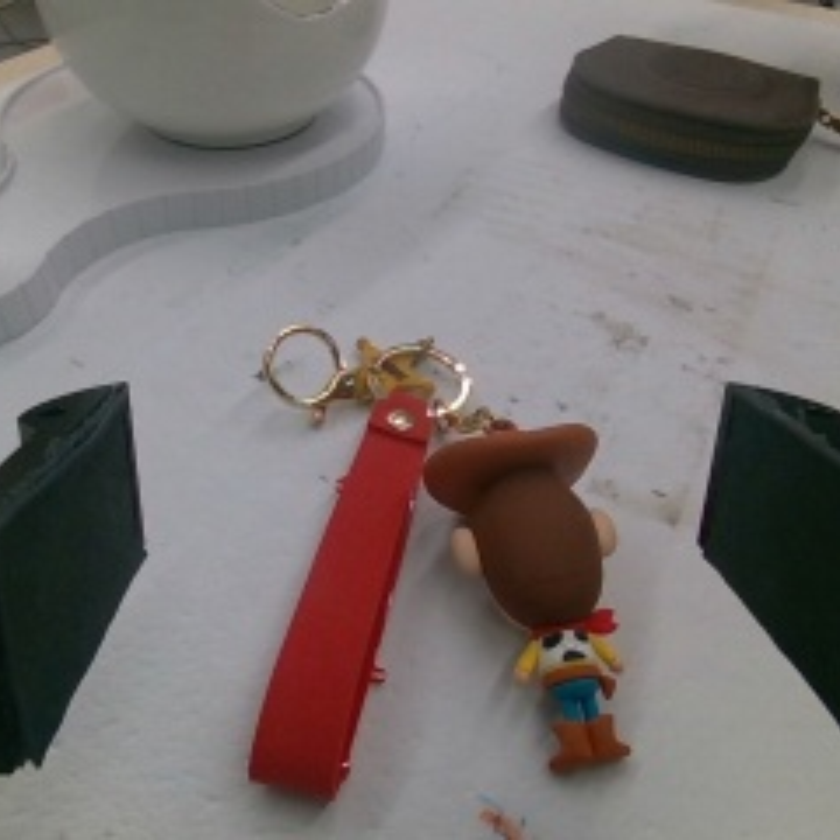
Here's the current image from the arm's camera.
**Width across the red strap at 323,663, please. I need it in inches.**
0.6 inches.

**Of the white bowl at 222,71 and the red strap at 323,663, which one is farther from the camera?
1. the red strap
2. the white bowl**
2

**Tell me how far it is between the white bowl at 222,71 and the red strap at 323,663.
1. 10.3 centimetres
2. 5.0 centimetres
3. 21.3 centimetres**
3

